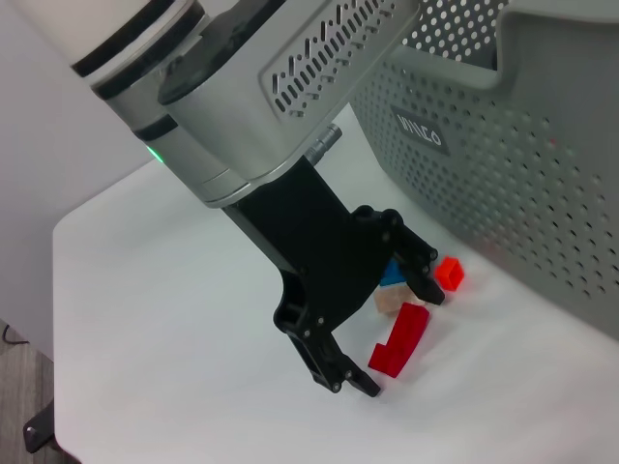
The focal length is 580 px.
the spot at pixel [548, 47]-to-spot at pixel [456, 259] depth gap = 180 mm
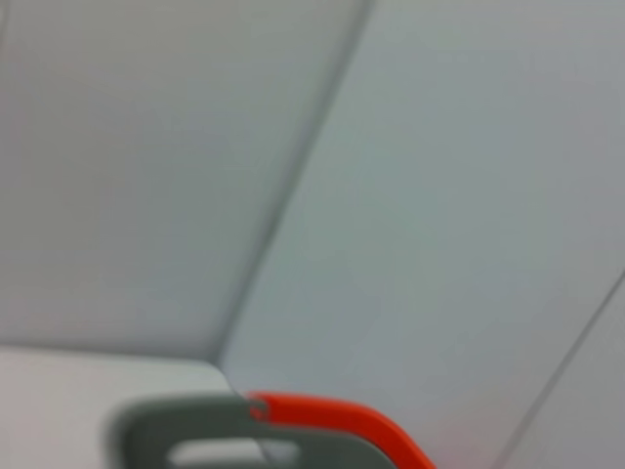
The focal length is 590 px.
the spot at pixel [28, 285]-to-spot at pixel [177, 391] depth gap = 107 mm
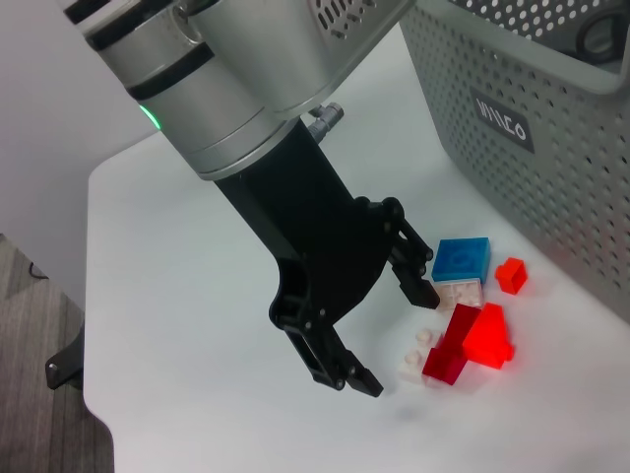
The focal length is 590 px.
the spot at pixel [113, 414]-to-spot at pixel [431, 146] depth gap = 69 mm
